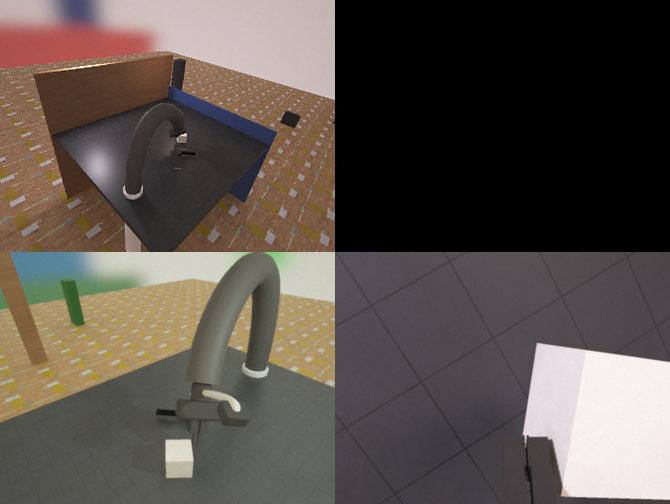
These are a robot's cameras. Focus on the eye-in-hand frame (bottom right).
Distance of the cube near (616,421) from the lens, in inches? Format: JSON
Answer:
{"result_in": 5.1}
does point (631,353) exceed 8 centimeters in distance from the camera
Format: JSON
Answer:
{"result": true}
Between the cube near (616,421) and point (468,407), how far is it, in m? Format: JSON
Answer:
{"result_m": 0.073}
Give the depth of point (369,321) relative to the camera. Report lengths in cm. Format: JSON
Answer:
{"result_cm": 15.7}
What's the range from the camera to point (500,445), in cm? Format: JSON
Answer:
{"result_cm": 18.0}
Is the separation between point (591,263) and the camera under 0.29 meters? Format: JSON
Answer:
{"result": true}
